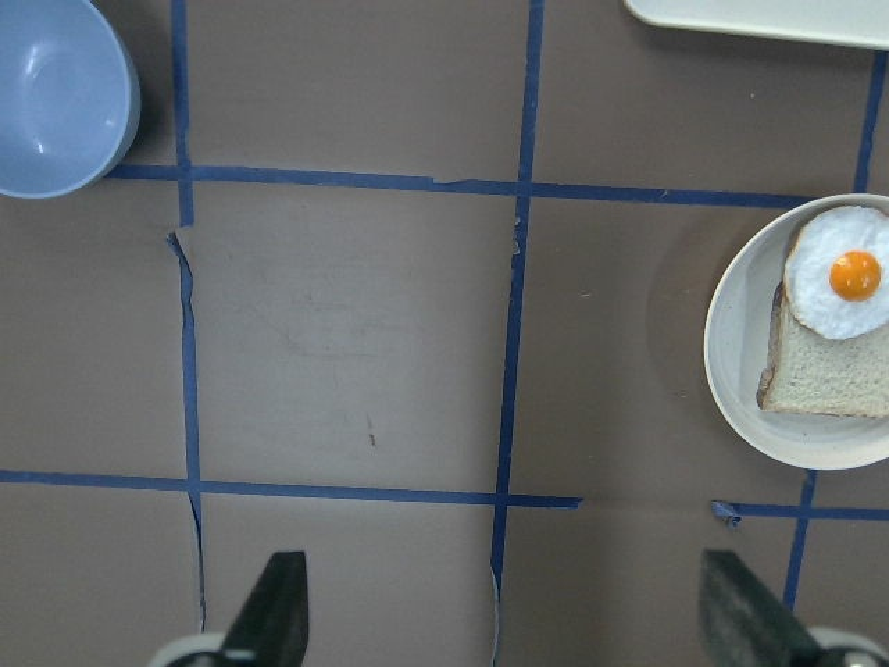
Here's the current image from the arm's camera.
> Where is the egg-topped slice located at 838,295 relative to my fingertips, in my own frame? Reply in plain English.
About 10.1 inches to the right, 2.2 inches up and 11.4 inches forward.
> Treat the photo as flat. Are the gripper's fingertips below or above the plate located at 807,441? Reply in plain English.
In the photo, the gripper's fingertips are below the plate located at 807,441.
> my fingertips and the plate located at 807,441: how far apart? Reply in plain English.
I'd put it at 16.4 inches.
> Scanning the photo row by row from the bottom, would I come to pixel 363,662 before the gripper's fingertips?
Yes.
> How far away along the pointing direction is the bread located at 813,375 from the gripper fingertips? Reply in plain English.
About 12.0 inches along the axis.
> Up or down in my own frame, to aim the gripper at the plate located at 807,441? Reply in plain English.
In the gripper's own frame, pointing straight at the plate located at 807,441 requires the gripper to move down.
